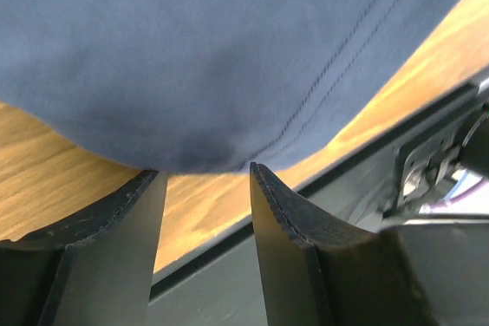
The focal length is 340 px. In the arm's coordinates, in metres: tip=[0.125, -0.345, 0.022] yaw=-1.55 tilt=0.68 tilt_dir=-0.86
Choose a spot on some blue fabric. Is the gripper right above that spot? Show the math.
Blue fabric: at (181, 46)
Where the gripper would land: (199, 163)
Gap right in the image ≈ -0.009 m
Gap up in the image ≈ 0.055 m
Image right, in the arm's axes = (cos(yaw), sin(yaw)) = (cos(-1.55), sin(-1.55)) = (0.021, -1.000)
Image up, in the arm's axes = (-sin(yaw), cos(yaw)) = (1.000, 0.021)
Move = gap right · image right + gap up · image up = -0.009 · (0.021, -1.000) + 0.055 · (1.000, 0.021) = (0.055, 0.010) m
New position = tip + move = (0.125, -0.345) + (0.055, 0.010) = (0.180, -0.335) m
Distance to move = √(0.055² + 0.010²) = 0.056 m
Lined up (within 0.02 m)? 0.056 ≥ 0.02, so no
